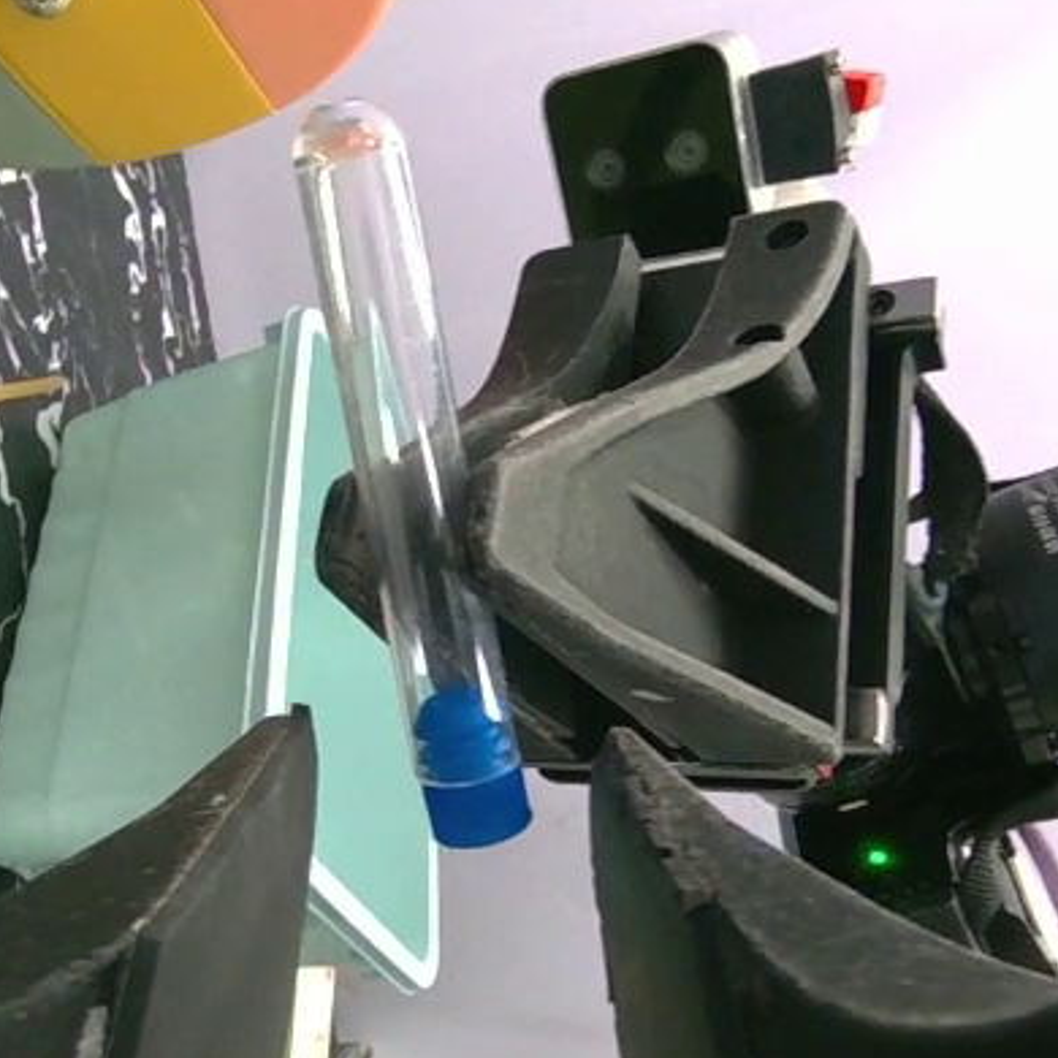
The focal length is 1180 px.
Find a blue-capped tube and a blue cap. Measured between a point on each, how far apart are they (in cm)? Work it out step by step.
Blue-capped tube: pixel (351, 158), depth: about 11.4 cm
Blue cap: pixel (470, 758), depth: about 13.2 cm
Difference across the image: about 6.2 cm
Depth difference = 13.2 - 11.4 = 1.8 cm
Straight-line distance = sqrt(difference across the image^2 + depth difference^2) = sqrt(6.2^2 + 1.8^2) = 6.5 cm
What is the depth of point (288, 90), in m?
0.46
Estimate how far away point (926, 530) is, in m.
0.27
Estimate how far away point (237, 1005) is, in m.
0.09
